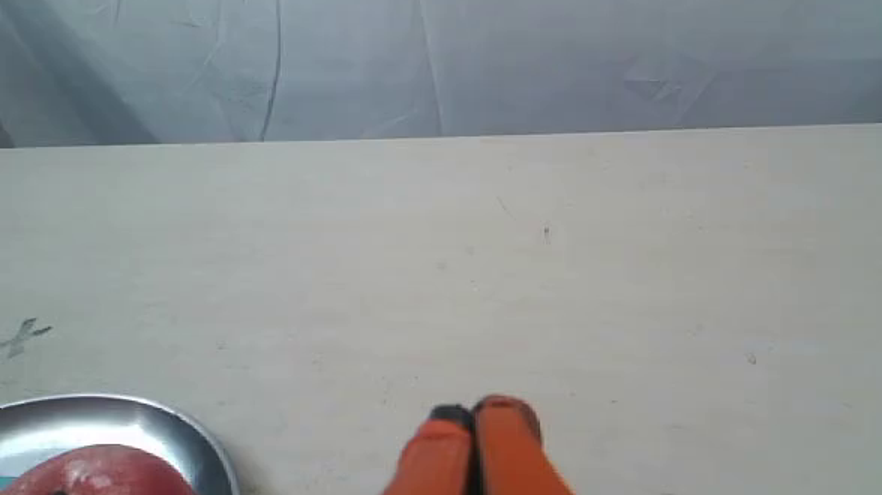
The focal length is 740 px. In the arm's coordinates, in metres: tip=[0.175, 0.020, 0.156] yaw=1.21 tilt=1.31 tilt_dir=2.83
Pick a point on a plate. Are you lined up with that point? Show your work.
Plate: pixel (210, 465)
Going straight down, the gripper lands: below the image
Error right in the image ≈ -0.157 m
Error up in the image ≈ 0.165 m
Image right, in the arm's axes = (cos(yaw), sin(yaw)) = (cos(1.21), sin(1.21)) = (0.353, 0.936)
Image up, in the arm's axes = (-sin(yaw), cos(yaw)) = (-0.936, 0.353)
Move = error right × image right + error up × image up = -0.157 × (0.353, 0.936) + 0.165 × (-0.936, 0.353) = (-0.210, -0.089) m
Goal = tip + move = (0.175, 0.020) + (-0.210, -0.089) = (-0.035, -0.069) m
Distance to move = √((-0.210)² + (-0.089)²) = 0.228 m
Lined up (within 0.02 m)? 0.228 ≥ 0.02, so no
